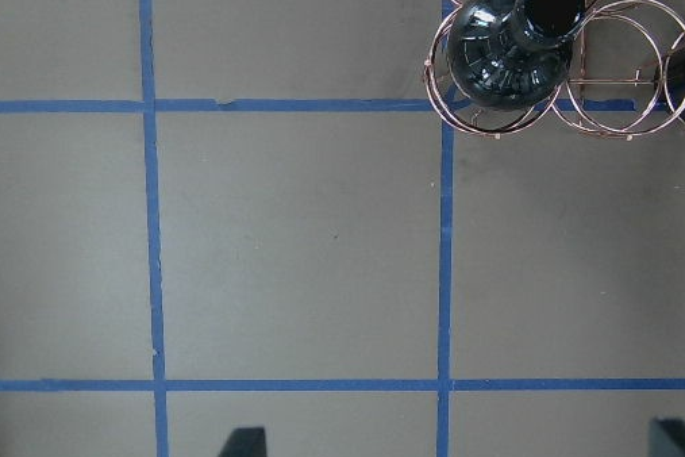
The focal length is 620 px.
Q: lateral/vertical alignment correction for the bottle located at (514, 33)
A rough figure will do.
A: 4 centimeters right, 13 centimeters up
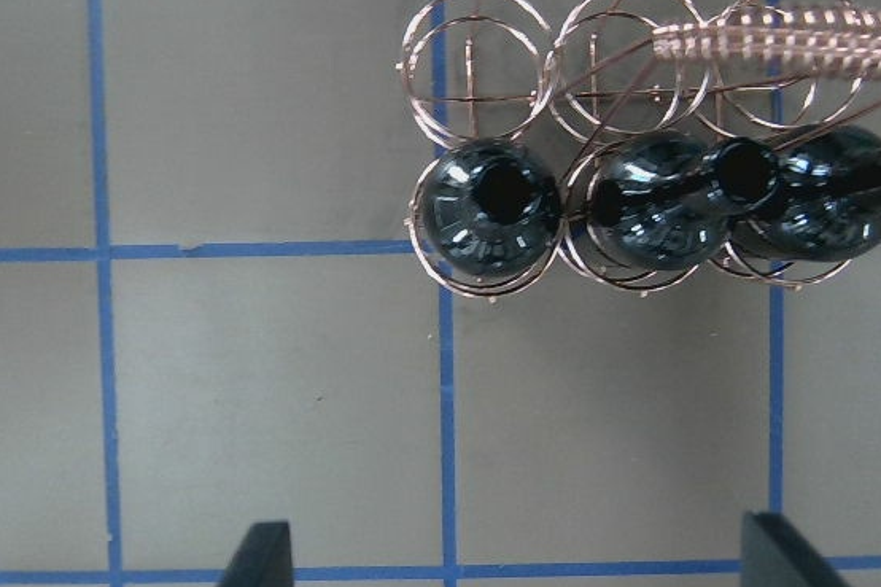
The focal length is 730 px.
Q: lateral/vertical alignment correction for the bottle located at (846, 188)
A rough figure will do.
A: 16 centimeters right, 7 centimeters up
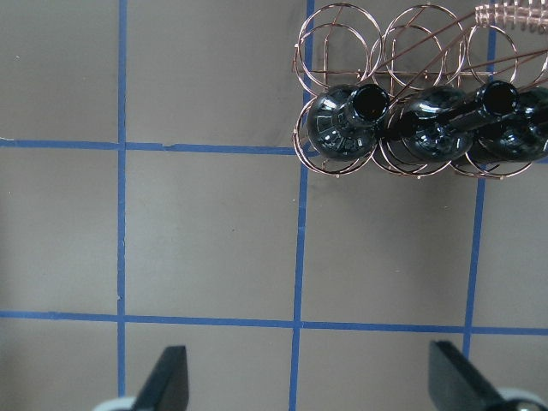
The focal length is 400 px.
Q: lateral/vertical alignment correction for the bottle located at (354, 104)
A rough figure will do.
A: 4 centimeters right, 12 centimeters up
